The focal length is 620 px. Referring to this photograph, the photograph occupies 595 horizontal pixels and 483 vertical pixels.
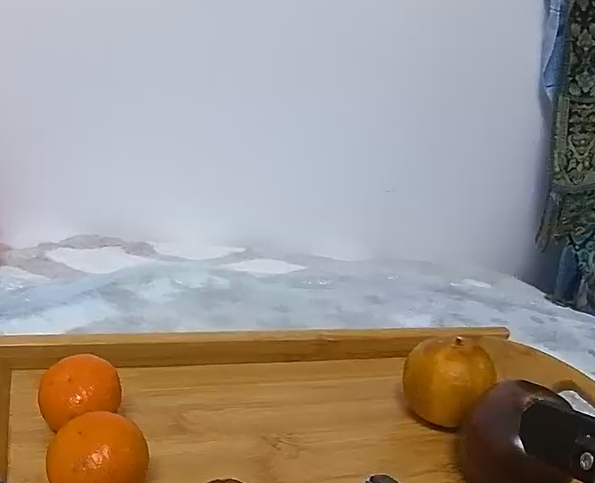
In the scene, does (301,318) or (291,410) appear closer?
(291,410)

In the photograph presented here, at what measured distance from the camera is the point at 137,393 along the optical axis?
1.021 ft

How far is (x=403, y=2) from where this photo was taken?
2.266 feet

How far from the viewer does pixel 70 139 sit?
0.617 meters

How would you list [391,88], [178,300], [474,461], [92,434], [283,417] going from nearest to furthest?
[92,434], [474,461], [283,417], [178,300], [391,88]

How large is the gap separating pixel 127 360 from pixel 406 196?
1.666 ft

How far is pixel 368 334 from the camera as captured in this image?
1.298ft

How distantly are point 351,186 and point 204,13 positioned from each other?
263 millimetres

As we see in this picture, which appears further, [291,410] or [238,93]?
[238,93]

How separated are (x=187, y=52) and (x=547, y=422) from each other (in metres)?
0.524

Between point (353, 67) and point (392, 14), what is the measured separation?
8.3cm

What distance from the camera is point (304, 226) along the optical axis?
0.735 meters

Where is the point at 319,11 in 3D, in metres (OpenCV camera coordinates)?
(0.031, -0.258, 0.664)

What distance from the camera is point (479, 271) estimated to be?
770 millimetres

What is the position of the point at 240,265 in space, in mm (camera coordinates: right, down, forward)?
(-57, 24, 622)

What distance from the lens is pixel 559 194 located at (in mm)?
758

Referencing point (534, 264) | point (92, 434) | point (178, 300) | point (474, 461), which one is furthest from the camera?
point (534, 264)

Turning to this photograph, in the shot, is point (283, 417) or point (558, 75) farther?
point (558, 75)

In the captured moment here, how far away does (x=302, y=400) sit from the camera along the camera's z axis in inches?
13.12

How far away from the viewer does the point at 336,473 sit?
278 mm

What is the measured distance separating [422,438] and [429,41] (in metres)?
0.536

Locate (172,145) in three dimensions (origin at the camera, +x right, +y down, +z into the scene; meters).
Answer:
(-0.132, -0.105, 0.657)
